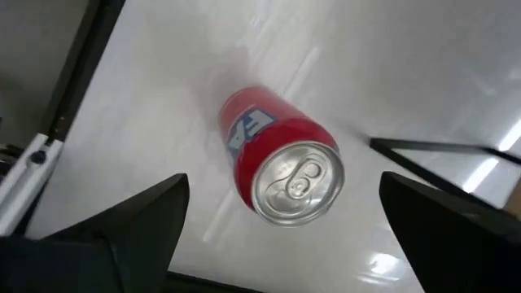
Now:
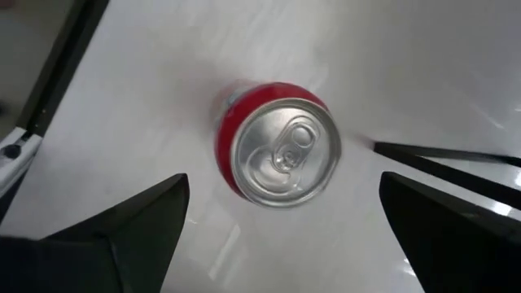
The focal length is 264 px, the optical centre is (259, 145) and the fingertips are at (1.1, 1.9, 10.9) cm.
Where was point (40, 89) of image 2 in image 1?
[58, 98]
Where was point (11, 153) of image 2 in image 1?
[38, 159]
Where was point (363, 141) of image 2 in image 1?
[360, 136]
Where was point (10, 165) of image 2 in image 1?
[40, 171]
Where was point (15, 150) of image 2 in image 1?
[41, 155]
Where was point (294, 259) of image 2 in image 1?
[290, 240]
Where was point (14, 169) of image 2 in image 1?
[43, 174]
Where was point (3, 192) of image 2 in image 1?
[35, 195]
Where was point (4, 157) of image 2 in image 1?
[32, 163]
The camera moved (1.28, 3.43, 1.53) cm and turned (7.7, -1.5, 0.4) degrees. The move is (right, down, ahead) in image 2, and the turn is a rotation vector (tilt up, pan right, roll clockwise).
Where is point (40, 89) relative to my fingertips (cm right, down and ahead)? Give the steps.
In image 1: (58, 98)
Lens distortion: small
With the camera's turn undone = (58, 98) rotated by (-7.7, 1.5, -0.4) degrees = (71, 136)
Parallax in y = 136 - 89 = 47 px
Pixels from centre = 136 - 145 = -9 px
Depth = (focal length * move down - pixels from centre * move ahead) / parallax = (264 * 3.43 - (-9) * 1.53) / 47 = (905.52 - (-13.77)) / 47 = 919.29 / 47 = 19.6 cm
Right of the camera ≈ -16.5 cm
Down from the camera ≈ -4.2 cm
Offset = (right, down, depth) - fingertips = (-16.5, -4.2, 19.6) - (1.1, 1.9, 10.9) = (-17.6, -6.1, 8.7) cm
Between the fingers? no
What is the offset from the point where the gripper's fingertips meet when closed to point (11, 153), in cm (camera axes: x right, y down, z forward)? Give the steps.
In image 1: (38, 159)
Lens distortion: small
With the camera's turn undone = (38, 159) rotated by (-7.7, 1.5, -0.4) degrees = (46, 196)
Parallax in y = 196 - 153 = 43 px
Pixels from centre = 196 - 145 = 51 px
Depth = (focal length * move down - pixels from centre * move ahead) / parallax = (264 * 3.43 - 51 * 1.53) / 43 = (905.52 - 78.03) / 43 = 827.49 / 43 = 19.2 cm
Right of the camera ≈ -18.3 cm
Down from the camera ≈ 0.6 cm
Offset = (right, down, depth) - fingertips = (-18.3, 0.6, 19.2) - (1.1, 1.9, 10.9) = (-19.4, -1.3, 8.3) cm
Between the fingers? no
